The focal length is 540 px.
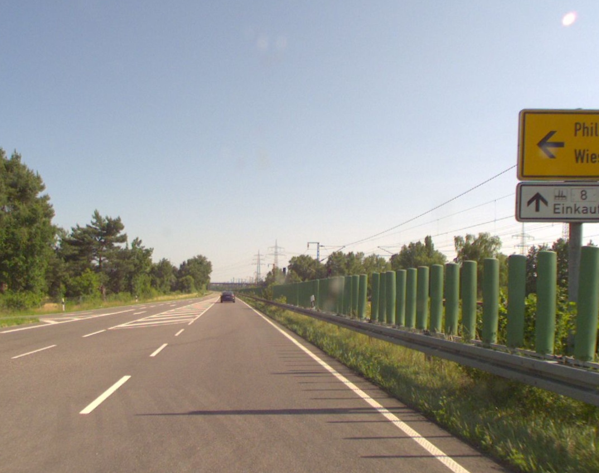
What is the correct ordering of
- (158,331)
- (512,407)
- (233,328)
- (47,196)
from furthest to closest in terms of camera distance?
(47,196)
(233,328)
(158,331)
(512,407)

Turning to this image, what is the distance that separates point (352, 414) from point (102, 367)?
5991 millimetres

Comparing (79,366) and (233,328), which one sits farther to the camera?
(233,328)

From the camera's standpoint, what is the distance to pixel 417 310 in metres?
10.7

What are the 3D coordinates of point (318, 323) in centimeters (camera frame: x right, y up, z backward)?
(61, -337, -2098)

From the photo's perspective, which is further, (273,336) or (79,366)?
(273,336)

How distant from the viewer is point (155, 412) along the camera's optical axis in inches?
255

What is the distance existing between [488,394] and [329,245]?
69.3 metres

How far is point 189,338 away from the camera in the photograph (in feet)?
55.6

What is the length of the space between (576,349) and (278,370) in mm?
5451

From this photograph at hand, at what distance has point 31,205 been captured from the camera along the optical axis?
48976 millimetres

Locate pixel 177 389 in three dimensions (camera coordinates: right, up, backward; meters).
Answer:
(-1.93, -2.36, -8.05)

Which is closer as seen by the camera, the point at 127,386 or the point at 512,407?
the point at 512,407

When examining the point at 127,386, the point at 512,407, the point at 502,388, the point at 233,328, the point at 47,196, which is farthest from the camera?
the point at 47,196

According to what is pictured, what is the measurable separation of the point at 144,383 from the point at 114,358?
366cm

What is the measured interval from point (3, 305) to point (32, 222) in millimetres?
7151

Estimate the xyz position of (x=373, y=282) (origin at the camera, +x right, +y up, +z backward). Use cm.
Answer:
(178, -121, -1412)

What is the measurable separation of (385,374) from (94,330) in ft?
50.8

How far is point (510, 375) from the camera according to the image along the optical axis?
673 cm

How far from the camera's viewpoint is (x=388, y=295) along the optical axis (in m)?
12.8

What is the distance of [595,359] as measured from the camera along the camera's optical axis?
5942 millimetres

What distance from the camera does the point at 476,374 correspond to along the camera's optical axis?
816cm

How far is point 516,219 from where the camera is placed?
25.3 ft
